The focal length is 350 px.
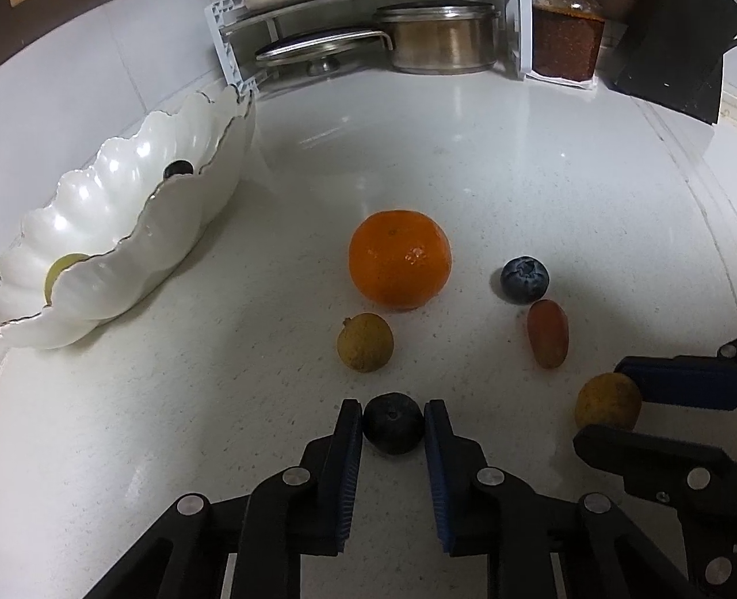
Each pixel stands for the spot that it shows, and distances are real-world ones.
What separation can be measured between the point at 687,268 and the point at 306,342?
0.713 ft

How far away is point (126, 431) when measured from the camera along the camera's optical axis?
145 mm

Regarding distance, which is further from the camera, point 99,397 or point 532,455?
point 99,397

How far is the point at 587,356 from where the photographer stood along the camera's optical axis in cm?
12.8

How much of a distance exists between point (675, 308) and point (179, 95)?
1.913ft

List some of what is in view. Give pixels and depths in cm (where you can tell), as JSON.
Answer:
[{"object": "dark berry", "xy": [178, 168]}, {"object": "red grape", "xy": [548, 334], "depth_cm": 12.5}, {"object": "jar", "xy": [568, 30]}, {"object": "white scalloped bowl", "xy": [126, 252], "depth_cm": 14.6}, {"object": "green fruit", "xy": [55, 273]}, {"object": "dark blueberry", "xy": [392, 424], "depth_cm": 11.3}]

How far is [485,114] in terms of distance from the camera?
28.3 cm

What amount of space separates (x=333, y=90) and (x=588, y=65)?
32.9cm

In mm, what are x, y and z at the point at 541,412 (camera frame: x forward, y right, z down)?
(118, 66, 43)

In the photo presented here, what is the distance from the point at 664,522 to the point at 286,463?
0.15 metres

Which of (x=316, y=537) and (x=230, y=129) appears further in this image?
(x=230, y=129)

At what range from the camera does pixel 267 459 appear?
0.13m

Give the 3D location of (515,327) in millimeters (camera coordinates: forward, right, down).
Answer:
(144, 64, 12)

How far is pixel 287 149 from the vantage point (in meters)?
0.29

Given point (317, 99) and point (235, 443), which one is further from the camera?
point (317, 99)

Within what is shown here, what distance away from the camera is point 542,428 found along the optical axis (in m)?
0.11

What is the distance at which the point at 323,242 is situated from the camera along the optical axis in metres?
0.20

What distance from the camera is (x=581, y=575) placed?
1.76 inches
